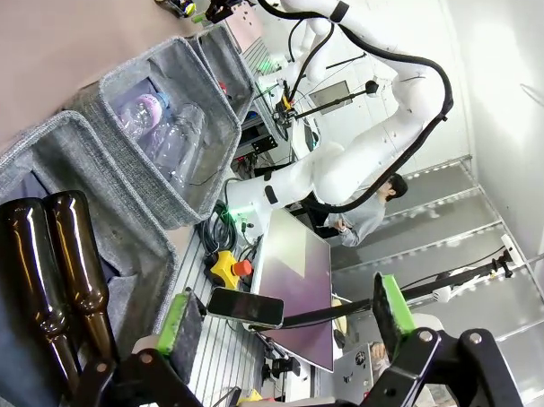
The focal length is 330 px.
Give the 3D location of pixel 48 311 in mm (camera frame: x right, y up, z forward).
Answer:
(-193, -93, 222)

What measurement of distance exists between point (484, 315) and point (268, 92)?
235.0 centimetres

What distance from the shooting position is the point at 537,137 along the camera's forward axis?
1847mm

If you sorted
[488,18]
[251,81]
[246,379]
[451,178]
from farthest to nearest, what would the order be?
[451,178] > [488,18] > [251,81] > [246,379]

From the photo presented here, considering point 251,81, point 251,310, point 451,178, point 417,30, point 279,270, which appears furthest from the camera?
point 451,178

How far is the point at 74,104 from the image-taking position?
0.318 meters

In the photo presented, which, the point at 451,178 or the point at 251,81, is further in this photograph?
the point at 451,178

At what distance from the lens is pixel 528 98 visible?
5.923 ft

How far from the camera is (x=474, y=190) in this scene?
3.056m

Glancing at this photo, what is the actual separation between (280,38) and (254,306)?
283.7 centimetres

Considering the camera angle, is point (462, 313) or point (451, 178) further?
point (451, 178)

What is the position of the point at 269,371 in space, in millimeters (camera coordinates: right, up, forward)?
(-6, -474, 833)

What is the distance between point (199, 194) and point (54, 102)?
0.812 feet

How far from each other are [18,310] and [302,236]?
43.01 inches

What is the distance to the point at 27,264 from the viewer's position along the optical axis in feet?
0.712

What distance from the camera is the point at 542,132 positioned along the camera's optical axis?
1.750m

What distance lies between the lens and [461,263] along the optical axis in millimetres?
2565

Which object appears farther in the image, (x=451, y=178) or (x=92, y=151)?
(x=451, y=178)

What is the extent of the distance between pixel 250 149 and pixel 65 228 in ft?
5.825

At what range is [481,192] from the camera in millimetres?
2988

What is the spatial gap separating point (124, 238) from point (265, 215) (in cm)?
65.4

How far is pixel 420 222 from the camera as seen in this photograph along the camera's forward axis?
3154mm

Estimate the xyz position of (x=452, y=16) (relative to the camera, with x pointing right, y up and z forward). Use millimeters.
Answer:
(1757, 1822, 2443)
